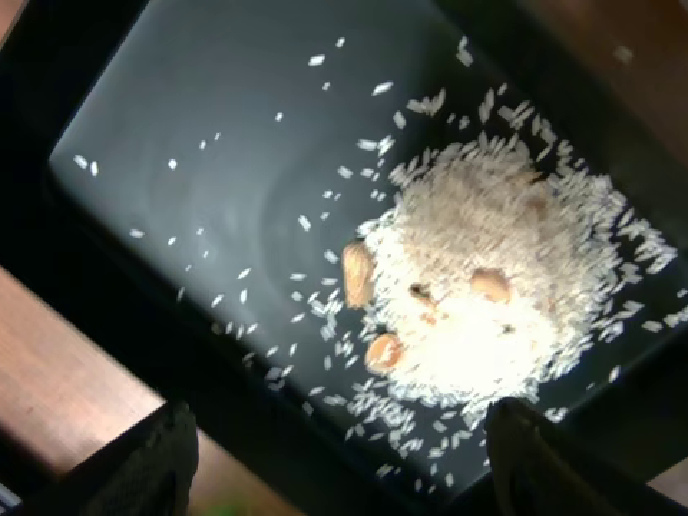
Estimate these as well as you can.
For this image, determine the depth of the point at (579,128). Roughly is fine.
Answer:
I'd say 17 cm.
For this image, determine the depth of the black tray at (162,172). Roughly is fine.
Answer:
I'd say 20 cm.
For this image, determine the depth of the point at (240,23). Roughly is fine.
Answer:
I'd say 18 cm.
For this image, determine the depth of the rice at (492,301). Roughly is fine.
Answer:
I'd say 19 cm.
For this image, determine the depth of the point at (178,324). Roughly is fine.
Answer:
I'd say 21 cm.
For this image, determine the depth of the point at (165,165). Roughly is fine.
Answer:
I'd say 20 cm.
